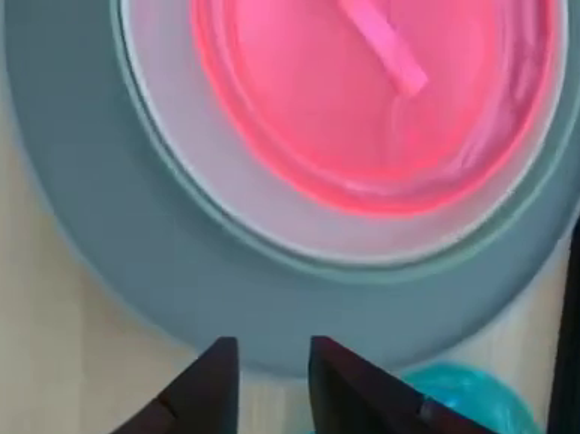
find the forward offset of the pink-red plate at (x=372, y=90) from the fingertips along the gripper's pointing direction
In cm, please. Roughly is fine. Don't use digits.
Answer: twelve centimetres
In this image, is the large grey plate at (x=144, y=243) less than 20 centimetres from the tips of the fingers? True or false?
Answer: true
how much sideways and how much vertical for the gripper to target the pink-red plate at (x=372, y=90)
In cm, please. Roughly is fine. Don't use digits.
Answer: five centimetres right, six centimetres up
